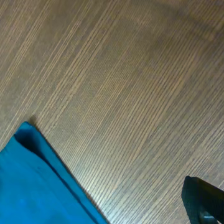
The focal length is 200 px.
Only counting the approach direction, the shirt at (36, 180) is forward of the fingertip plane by 12.5 centimeters.
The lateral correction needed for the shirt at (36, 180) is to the left.
